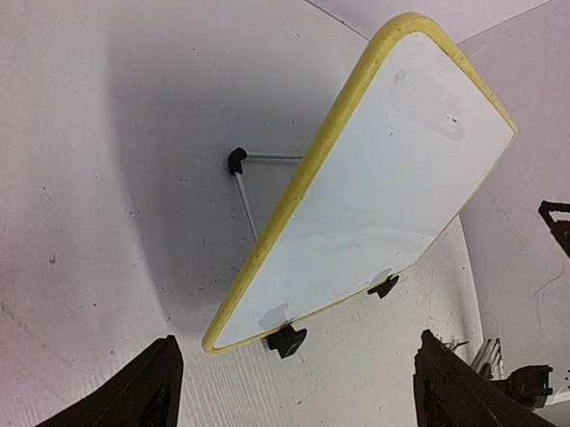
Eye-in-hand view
Operator: how to center the jaws on the board at (415, 133)? left or right, up or down, how much
Robot: Right: 2.0 inches and up: 1.9 inches
Operator: How much more forward travel do the fingers need to be level with the board at (415, 133)?
Robot: About 3.1 inches
